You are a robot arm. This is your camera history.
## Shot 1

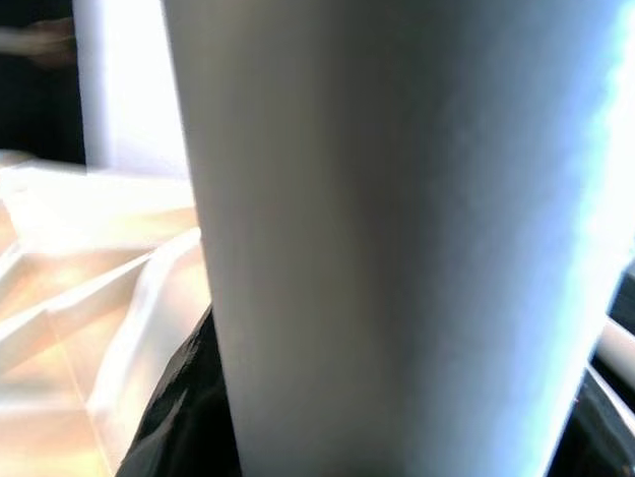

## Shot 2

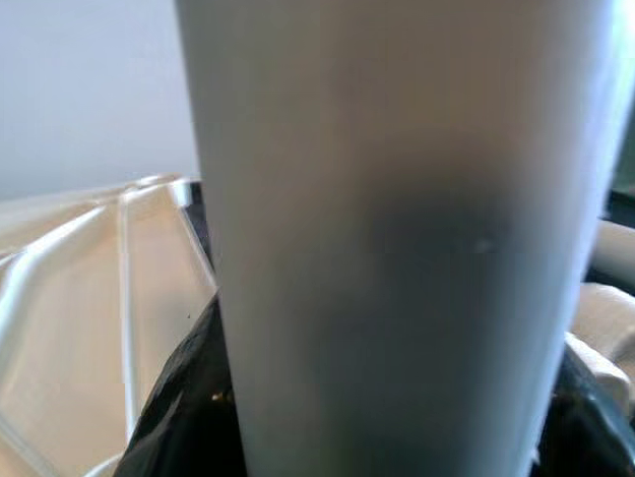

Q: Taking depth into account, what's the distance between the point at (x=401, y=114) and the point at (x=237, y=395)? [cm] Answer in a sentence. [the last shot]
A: Measured point to point, the point at (x=401, y=114) and the point at (x=237, y=395) are 4.5 cm apart.
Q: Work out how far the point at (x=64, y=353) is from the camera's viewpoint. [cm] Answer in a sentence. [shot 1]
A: The image puts the point at (x=64, y=353) at a depth of 27.7 cm.
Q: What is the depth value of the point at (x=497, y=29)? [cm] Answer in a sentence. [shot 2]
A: Seen from the camera, the point at (x=497, y=29) lies at a depth of 4.3 cm.
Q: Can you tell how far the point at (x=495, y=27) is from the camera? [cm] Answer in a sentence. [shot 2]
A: Looking through the camera, the point at (x=495, y=27) is about 4.3 cm away.
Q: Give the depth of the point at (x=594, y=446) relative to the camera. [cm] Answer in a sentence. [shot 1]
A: The z-distance from the camera to the point at (x=594, y=446) is 6.2 cm.
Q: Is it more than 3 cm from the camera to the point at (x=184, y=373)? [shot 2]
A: Yes.
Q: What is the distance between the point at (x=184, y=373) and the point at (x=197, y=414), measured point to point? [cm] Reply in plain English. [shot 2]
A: Straight-line distance, the point at (x=184, y=373) to the point at (x=197, y=414): 0.7 cm.
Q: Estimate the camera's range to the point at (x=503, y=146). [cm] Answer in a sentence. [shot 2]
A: The point at (x=503, y=146) is at a depth of 4.7 cm.
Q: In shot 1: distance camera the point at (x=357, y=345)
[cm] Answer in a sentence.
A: Looking through the camera, the point at (x=357, y=345) is about 5.6 cm away.
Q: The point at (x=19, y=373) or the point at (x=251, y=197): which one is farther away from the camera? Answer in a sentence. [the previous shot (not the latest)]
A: Between the point at (x=251, y=197) and the point at (x=19, y=373), the one that lies farther from the camera is the point at (x=19, y=373).
